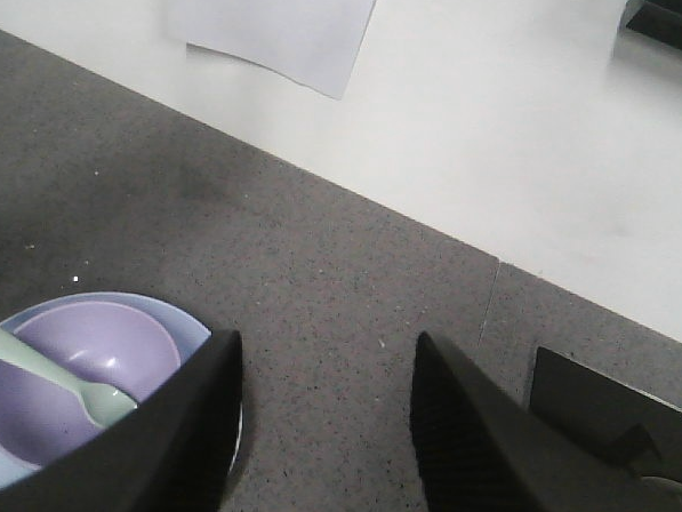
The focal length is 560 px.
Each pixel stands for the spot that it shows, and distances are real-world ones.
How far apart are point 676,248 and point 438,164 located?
0.837 ft

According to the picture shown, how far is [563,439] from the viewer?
0.079 m

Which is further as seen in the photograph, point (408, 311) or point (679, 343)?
point (679, 343)

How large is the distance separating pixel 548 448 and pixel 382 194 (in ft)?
2.017

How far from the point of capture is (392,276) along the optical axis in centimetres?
62.1

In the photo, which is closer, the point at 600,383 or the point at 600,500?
the point at 600,500

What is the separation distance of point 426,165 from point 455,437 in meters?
0.561

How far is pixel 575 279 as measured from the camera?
656 mm

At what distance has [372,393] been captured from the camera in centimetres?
52.0

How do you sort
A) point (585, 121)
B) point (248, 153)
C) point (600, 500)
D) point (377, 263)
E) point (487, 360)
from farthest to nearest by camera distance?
point (248, 153) > point (377, 263) > point (487, 360) > point (585, 121) > point (600, 500)

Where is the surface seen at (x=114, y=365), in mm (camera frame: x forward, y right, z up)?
(473, -187, -90)

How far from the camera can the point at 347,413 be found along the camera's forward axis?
50.2 cm

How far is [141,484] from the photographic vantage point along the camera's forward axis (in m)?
0.065

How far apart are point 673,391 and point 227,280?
47.4 centimetres

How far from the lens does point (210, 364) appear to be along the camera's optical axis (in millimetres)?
99

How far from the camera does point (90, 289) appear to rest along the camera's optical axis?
524 mm

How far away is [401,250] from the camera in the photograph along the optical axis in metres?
0.648

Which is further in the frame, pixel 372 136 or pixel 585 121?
pixel 372 136

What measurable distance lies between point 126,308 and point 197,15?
1.085 ft

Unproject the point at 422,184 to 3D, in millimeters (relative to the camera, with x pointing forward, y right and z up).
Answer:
(652, 94, 83)

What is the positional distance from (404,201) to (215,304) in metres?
0.264

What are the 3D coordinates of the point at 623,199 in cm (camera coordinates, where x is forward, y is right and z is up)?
(57.3, 28.2, 5.7)

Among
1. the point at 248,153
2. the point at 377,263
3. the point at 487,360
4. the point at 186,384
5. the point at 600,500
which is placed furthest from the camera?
the point at 248,153
